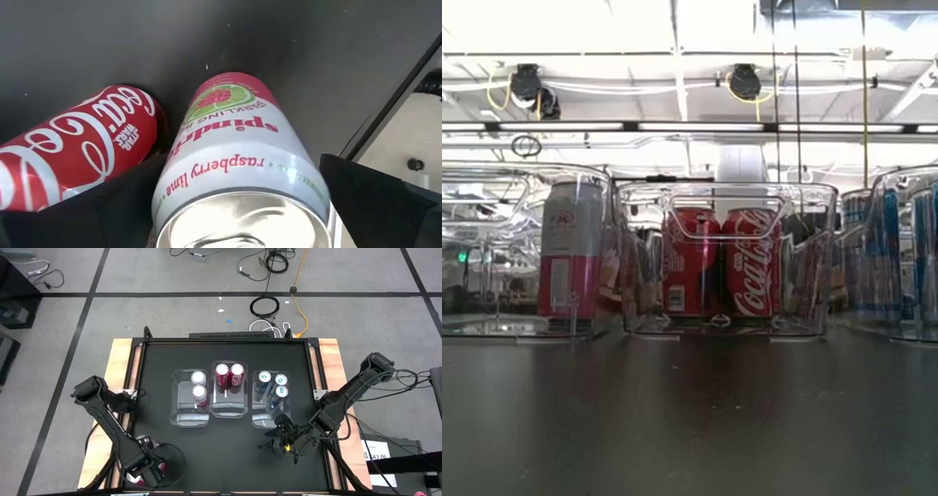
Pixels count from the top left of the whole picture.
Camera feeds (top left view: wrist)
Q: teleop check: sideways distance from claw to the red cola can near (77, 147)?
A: Left by 73mm
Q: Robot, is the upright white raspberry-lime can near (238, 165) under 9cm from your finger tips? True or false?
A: True
